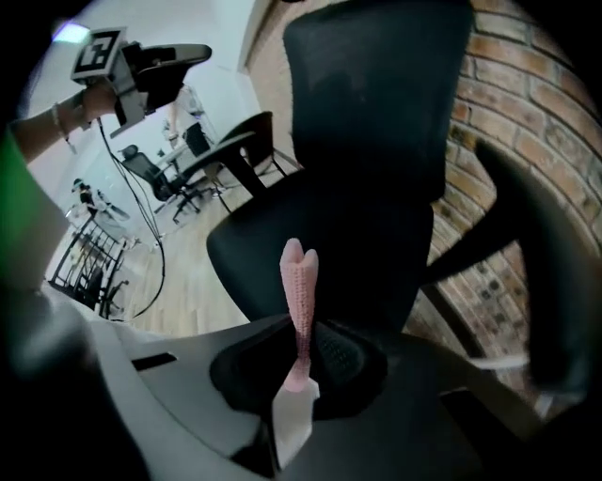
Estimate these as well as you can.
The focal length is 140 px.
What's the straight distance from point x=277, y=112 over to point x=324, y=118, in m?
1.477m
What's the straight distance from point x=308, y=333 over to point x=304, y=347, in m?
0.016m
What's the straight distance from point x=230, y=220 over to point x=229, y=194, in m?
1.440m
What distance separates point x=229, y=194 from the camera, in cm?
155.1cm
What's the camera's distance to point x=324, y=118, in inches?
12.9in
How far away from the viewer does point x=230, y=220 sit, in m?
0.383m
